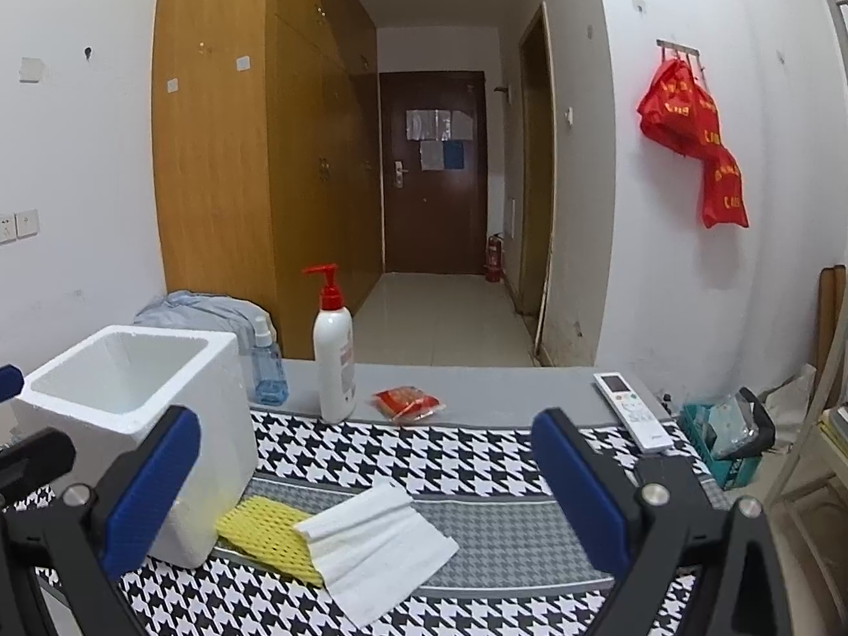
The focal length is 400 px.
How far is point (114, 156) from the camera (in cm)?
130.7
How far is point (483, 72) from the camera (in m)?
3.338
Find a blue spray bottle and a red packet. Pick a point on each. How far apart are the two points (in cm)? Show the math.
Blue spray bottle: at (267, 366), depth: about 53.0 cm
Red packet: at (407, 402), depth: about 49.5 cm
Offset across the image: about 19.2 cm
Depth offset = 53.0 - 49.5 = 3.5 cm
Total distance = sqrt(offset across the image^2 + depth offset^2) = sqrt(19.2^2 + 3.5^2) = 19.5 cm
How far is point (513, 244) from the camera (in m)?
3.150
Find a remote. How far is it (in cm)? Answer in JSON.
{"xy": [634, 412], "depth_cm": 42.0}
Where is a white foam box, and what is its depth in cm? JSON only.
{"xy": [130, 379], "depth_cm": 39.2}
